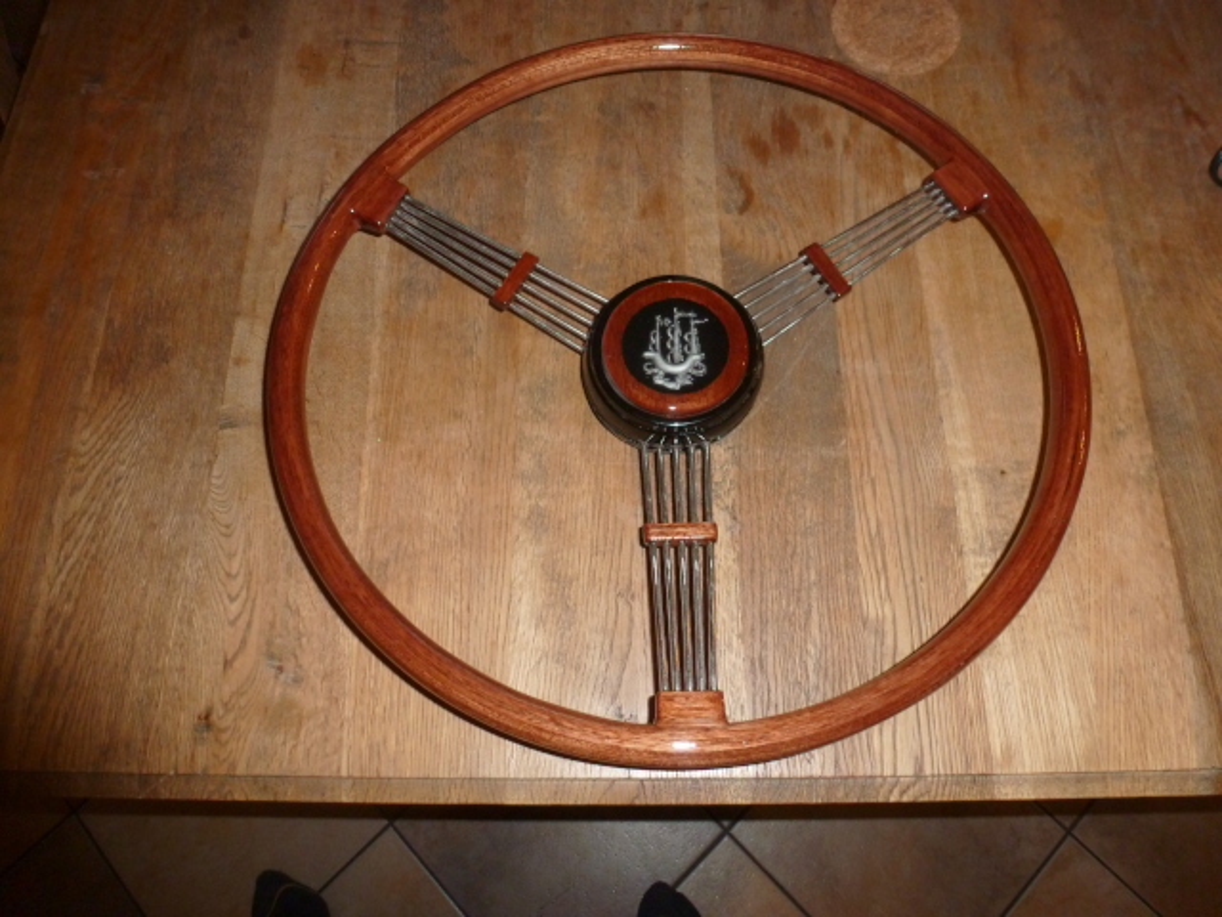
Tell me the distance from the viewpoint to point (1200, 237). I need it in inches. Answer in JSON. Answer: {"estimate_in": 33.1}
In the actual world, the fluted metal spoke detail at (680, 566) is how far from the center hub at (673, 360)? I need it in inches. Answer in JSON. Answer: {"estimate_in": 4.3}
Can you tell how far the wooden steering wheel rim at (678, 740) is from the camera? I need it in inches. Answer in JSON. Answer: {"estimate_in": 24.7}
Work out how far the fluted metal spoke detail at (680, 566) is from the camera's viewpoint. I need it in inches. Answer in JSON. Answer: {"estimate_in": 26.6}
